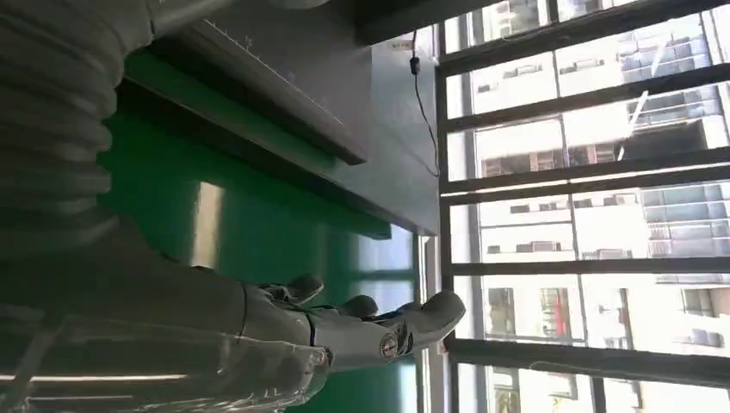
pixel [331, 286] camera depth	485 mm
